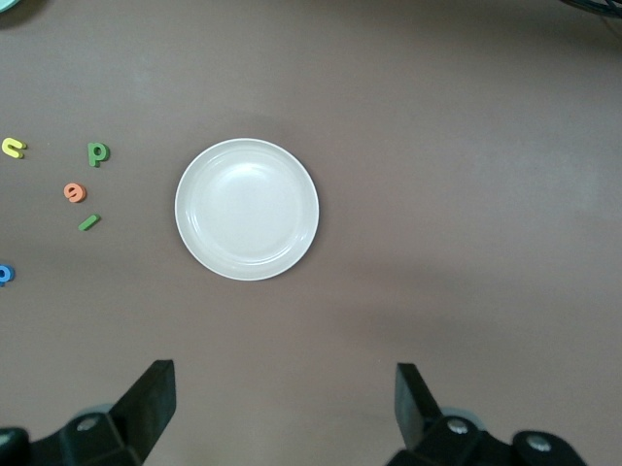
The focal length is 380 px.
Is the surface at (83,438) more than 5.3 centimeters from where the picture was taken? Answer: yes
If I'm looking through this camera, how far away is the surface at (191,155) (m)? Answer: It's 0.529 meters away.
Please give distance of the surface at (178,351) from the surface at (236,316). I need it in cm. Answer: The distance is about 10.8 centimeters.
